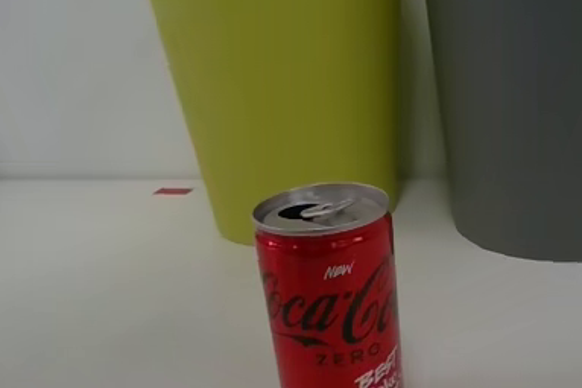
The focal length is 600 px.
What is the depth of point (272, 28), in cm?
38.3
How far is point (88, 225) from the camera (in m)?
0.57
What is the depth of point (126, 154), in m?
0.70
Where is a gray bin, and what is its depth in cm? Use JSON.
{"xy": [566, 25], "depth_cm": 31.9}
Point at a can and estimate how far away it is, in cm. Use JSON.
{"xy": [327, 271], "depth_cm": 20.5}
